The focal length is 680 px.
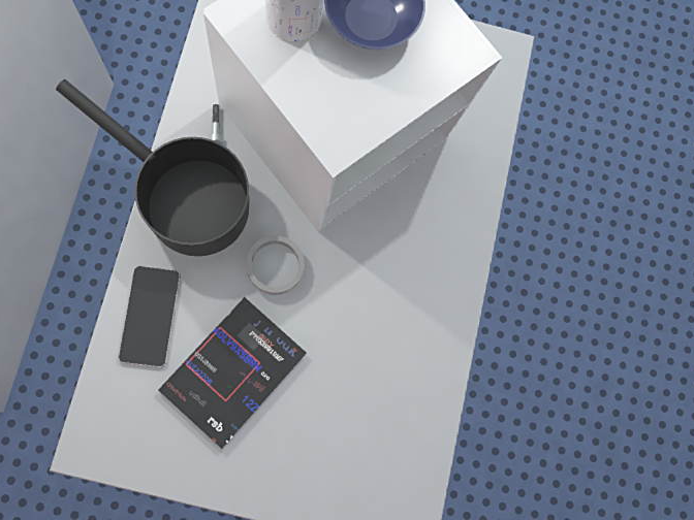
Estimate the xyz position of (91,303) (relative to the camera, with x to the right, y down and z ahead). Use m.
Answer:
(-0.677, 0.116, 1.786)

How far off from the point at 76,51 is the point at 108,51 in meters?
0.347

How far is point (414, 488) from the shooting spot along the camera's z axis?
41.69 inches

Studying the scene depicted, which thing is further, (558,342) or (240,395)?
(558,342)

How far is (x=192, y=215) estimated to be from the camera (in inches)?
43.41

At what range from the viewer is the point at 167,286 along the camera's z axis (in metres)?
1.071

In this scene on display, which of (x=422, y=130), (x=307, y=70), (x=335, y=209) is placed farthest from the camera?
(x=335, y=209)

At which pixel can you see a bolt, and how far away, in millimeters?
(216, 125), 1124 millimeters

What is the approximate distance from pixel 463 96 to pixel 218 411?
23.95 inches

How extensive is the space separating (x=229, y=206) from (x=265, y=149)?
0.119 meters

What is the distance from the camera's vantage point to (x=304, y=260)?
108.7cm

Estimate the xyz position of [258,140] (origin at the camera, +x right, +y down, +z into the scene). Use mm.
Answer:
(-139, -188, 1070)

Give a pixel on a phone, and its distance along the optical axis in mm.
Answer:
[149,317], 1058 mm

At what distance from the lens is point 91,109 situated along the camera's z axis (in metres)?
1.006

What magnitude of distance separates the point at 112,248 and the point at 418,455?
111.2 centimetres

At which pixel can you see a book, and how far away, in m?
[232, 372], 1.050 m

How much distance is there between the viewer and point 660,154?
205.6cm

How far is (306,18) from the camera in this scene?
82.9 centimetres

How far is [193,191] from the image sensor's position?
111.1 cm
